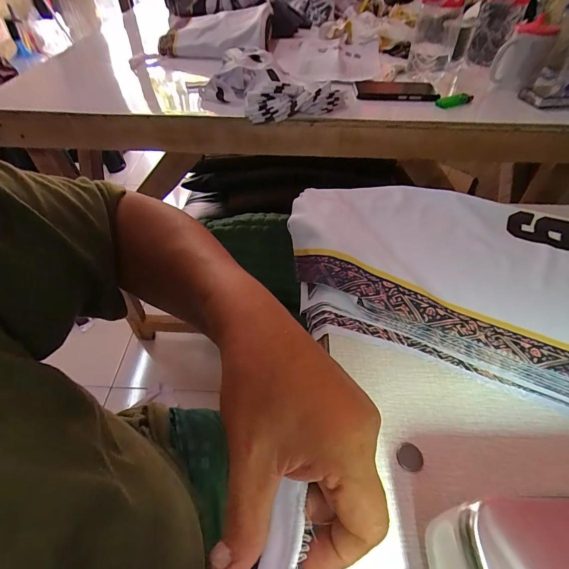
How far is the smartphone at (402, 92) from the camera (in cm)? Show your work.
Edges: (356, 92), (439, 94)
True span across the view ≈ 16.7 cm
Apparent span = √((439 − 356)² + (94 − 92)²) = 83 px
Focal length ≈ 330 px
Depth = focal length × true span / apparent span = 330 × 16.7 / 83 = 66.4 cm
